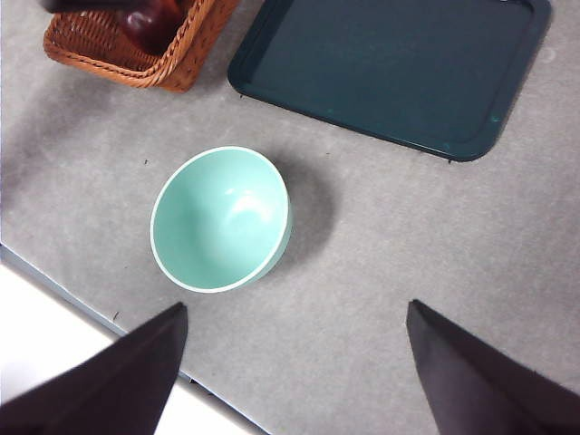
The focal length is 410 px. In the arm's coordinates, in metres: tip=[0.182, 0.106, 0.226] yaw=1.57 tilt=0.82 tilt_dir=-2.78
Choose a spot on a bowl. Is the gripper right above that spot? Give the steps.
Bowl: at (222, 217)
Where the gripper would land: (394, 355)
Gap right in the picture ≈ -0.143 m
Gap up in the picture ≈ 0.119 m
Picture right, in the arm's axes = (cos(yaw), sin(yaw)) = (cos(1.57), sin(1.57)) = (0.001, 1.000)
Picture up, in the arm's axes = (-sin(yaw), cos(yaw)) = (-1.000, 0.001)
Move = gap right × picture right + gap up × picture up = -0.143 × (0.001, 1.000) + 0.119 × (-1.000, 0.001) = (-0.119, -0.143) m
Target = tip + move = (0.182, 0.106) + (-0.119, -0.143) = (0.063, -0.037) m
Distance to move = √((-0.119)² + (-0.143)²) = 0.186 m
Lined up (within 0.02 m)? 0.186 ≥ 0.02, so no
